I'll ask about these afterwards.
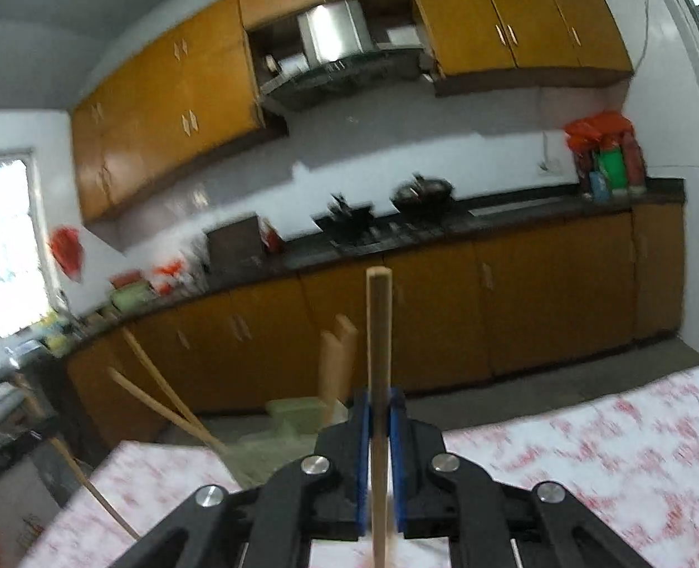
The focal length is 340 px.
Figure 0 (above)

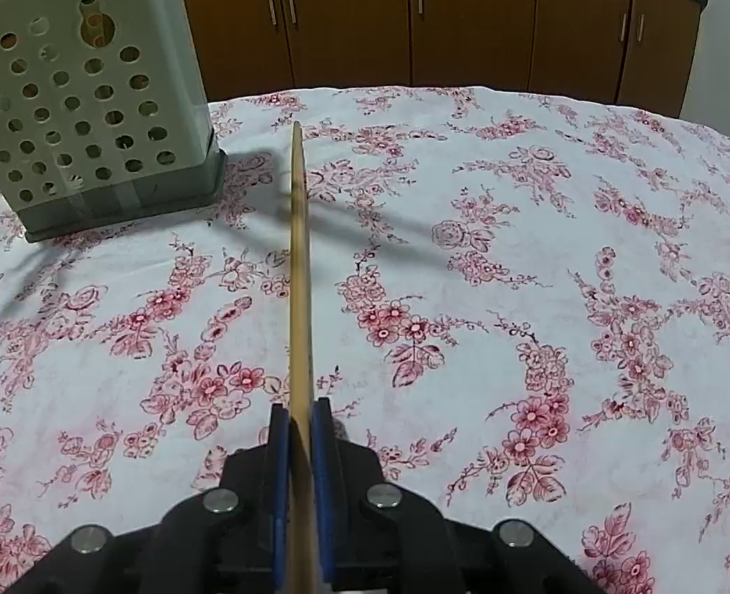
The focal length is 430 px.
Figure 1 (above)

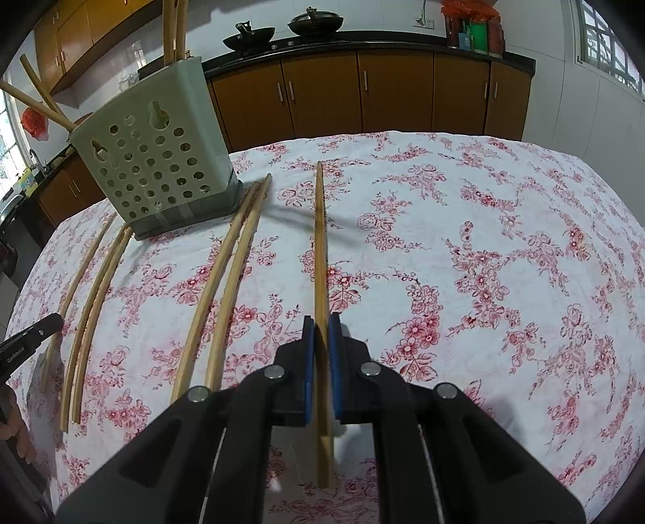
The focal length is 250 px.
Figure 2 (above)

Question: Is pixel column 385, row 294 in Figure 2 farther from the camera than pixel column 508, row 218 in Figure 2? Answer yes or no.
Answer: No.

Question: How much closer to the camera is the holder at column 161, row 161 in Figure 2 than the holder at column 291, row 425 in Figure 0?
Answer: 0.17 m.

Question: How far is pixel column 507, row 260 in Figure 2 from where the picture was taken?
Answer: Approx. 0.14 m.

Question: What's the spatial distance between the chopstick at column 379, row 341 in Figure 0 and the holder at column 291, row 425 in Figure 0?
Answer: Approx. 0.27 m.

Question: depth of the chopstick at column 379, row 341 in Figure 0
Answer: Approx. 0.10 m.

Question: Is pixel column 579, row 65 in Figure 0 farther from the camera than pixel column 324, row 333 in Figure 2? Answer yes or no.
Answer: Yes.

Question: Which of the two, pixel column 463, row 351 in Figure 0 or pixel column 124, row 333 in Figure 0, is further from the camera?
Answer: Pixel column 124, row 333 in Figure 0.

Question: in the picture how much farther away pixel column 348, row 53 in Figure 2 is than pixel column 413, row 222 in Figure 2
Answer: Approx. 0.70 m.

